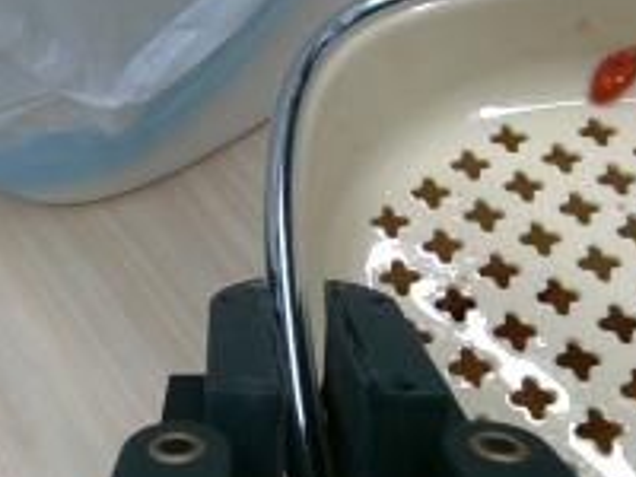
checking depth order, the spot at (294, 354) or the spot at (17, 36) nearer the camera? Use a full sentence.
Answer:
In the depth comparison of the spot at (294, 354) and the spot at (17, 36), the closer one is the spot at (294, 354).
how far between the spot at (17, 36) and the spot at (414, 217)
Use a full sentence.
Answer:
distance from the spot at (17, 36) to the spot at (414, 217) is roughly 4.4 in
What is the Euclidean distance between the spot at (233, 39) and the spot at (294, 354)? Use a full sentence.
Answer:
The estimated distance from the spot at (294, 354) to the spot at (233, 39) is 4.9 in.
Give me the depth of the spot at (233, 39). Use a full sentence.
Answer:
Measured from the camera, the spot at (233, 39) is 7.8 in away.
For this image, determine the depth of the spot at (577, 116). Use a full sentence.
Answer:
Along the camera's viewing axis, the spot at (577, 116) is 8.4 in out.
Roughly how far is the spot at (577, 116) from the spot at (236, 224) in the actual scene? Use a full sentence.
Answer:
The 3D distance between the spot at (577, 116) and the spot at (236, 224) comes to 4.7 in.
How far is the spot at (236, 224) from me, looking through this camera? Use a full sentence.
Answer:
The spot at (236, 224) sits 10.2 in from the camera.
